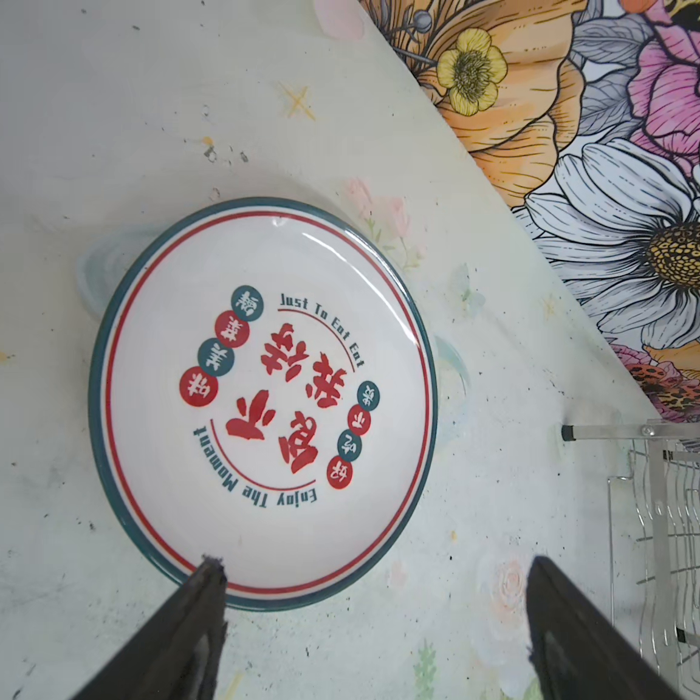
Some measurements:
Question: Which side, right or left, should the arm veer to deliberately nudge the dish rack at (658, 479)?
Options: right | left
Answer: right

Question: Someone directly in front of the camera, looking back at it, wants to face the dish rack at (658, 479). Should they turn right or left?
Options: right | left
Answer: left

